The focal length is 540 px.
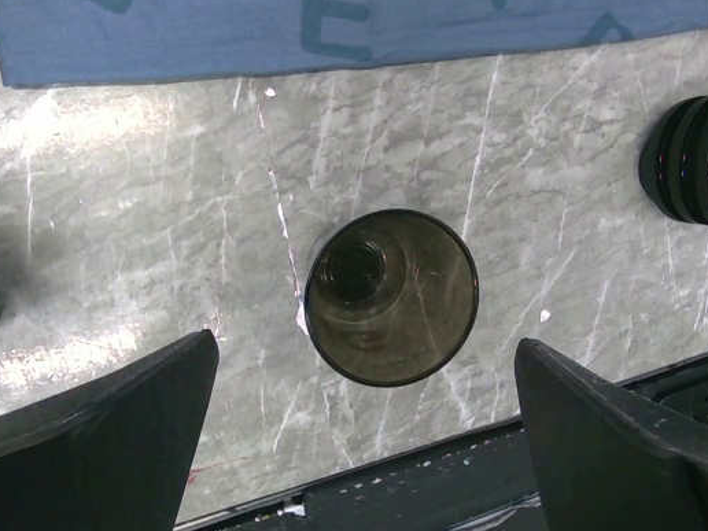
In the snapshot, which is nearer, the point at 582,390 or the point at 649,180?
the point at 582,390

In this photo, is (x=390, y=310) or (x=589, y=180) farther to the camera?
(x=589, y=180)

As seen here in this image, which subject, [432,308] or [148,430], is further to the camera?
[432,308]

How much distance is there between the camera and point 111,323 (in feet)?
1.060

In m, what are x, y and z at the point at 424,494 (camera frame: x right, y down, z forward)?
(0.052, 0.170, 0.389)

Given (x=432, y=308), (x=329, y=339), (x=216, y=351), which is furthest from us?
(x=432, y=308)

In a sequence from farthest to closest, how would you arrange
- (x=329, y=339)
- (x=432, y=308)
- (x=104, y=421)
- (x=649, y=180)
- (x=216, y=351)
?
(x=649, y=180) → (x=432, y=308) → (x=329, y=339) → (x=216, y=351) → (x=104, y=421)

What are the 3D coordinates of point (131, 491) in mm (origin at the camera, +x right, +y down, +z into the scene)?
(-42, 43, 102)

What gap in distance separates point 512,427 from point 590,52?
0.277m

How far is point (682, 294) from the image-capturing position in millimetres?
416

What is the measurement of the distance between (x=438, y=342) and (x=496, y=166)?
14.2 cm

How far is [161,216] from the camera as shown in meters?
0.319

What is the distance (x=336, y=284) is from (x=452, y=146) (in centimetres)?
11.9

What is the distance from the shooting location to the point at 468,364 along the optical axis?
0.382 m

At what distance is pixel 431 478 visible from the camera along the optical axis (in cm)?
38.8

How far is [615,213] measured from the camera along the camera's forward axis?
1.277 ft

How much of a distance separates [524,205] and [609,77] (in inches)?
4.27

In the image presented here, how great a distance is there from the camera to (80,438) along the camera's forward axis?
0.086 meters

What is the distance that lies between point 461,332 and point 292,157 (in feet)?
0.485

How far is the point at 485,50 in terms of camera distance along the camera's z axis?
0.343m

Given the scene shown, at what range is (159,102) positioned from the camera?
309 mm

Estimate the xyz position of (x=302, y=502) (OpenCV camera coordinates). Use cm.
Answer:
(-3.5, 16.5, 36.9)

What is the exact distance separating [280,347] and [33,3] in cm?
22.7
